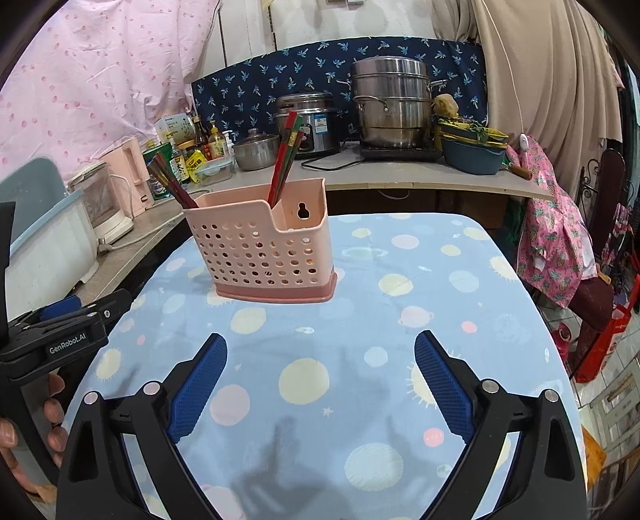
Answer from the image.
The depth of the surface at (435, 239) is 40 cm.
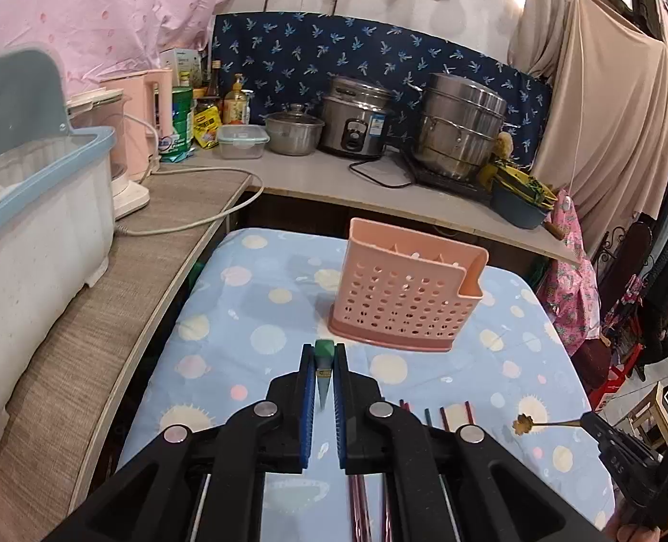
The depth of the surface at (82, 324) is 24 cm.
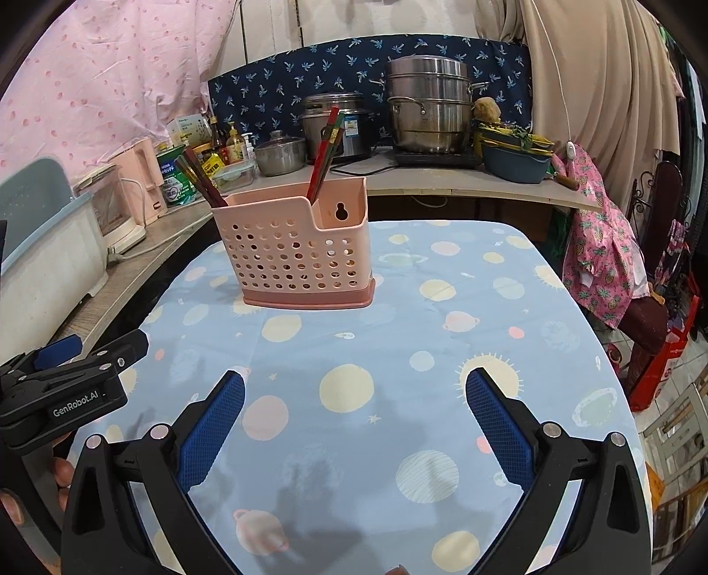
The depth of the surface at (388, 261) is 41 cm.
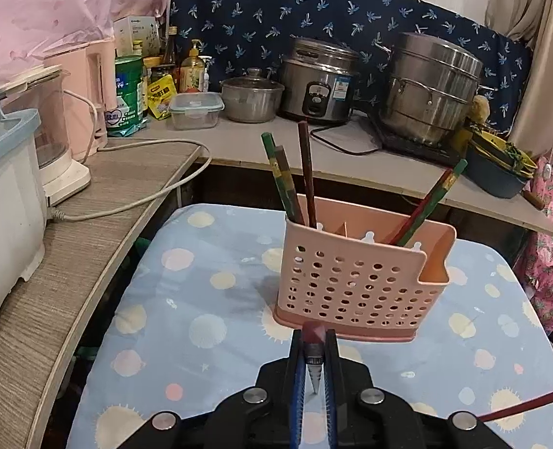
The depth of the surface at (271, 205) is 82 cm.
